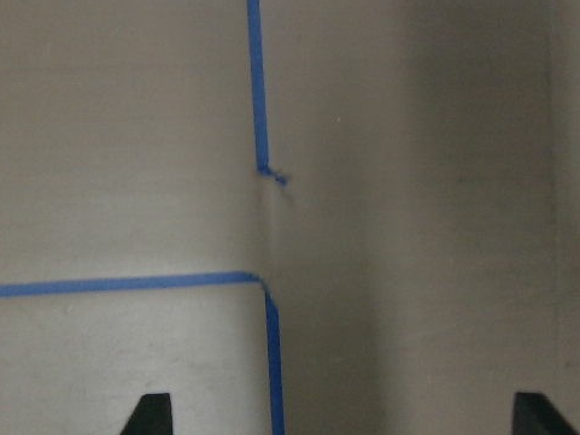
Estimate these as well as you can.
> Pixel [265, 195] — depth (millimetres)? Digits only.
470
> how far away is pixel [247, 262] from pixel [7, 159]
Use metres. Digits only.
0.215
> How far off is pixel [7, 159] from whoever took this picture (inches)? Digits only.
18.4
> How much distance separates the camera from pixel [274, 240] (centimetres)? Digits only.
47.6
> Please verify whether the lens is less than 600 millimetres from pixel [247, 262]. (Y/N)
Y
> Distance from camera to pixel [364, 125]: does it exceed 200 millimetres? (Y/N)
Y
